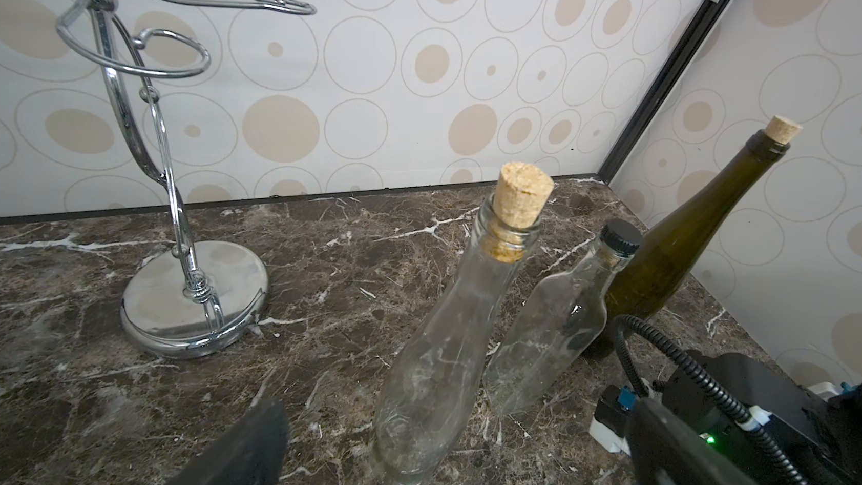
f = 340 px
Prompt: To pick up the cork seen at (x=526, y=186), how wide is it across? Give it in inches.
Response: 0.8 inches

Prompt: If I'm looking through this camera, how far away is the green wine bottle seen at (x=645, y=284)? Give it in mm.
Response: 401 millimeters

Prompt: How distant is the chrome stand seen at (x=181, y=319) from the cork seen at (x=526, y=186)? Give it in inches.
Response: 16.6 inches

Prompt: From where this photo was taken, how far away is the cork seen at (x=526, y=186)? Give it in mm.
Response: 134 millimeters

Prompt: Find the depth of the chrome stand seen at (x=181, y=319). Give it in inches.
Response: 14.8 inches

